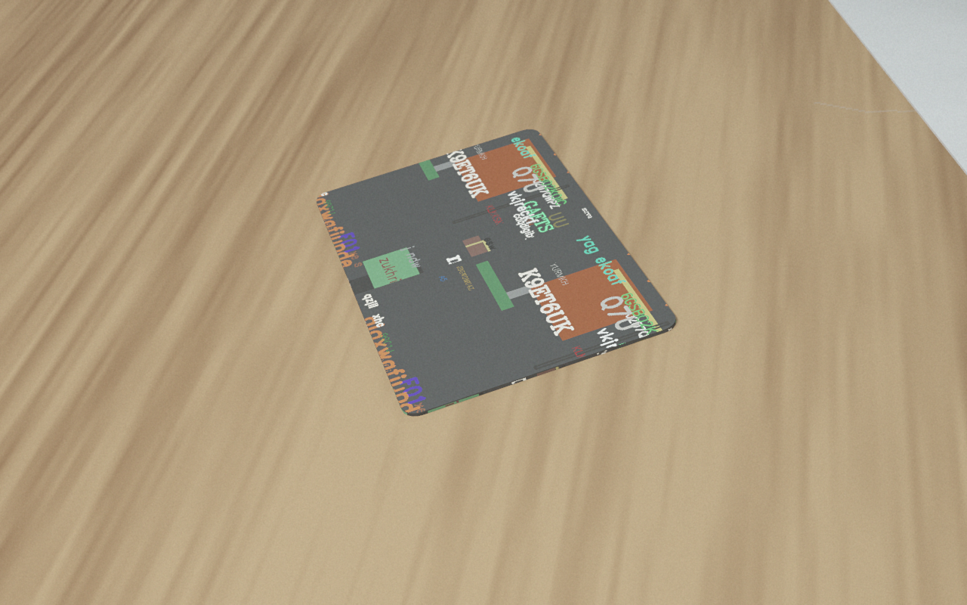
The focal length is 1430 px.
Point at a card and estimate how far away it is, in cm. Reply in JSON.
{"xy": [486, 271], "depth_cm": 29.0}
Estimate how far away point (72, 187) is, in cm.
35.3
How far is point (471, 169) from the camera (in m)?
0.32
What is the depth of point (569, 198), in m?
0.31
